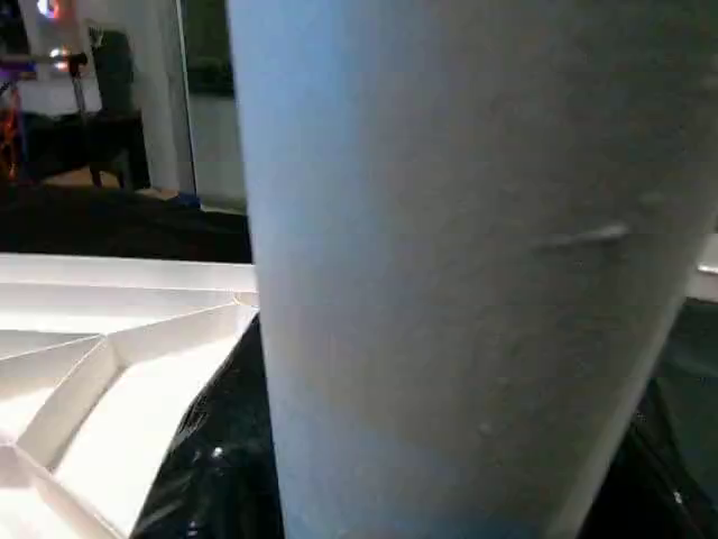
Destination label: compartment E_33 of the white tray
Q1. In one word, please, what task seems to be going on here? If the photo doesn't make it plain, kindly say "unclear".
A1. Unclear

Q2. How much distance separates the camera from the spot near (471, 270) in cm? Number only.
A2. 4.5

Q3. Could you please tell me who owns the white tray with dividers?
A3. Can't tell from the photo

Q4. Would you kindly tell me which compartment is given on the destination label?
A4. The label gives compartment E_33.

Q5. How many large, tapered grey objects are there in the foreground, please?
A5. Just one

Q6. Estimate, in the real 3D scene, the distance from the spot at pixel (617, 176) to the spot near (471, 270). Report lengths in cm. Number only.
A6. 1.6

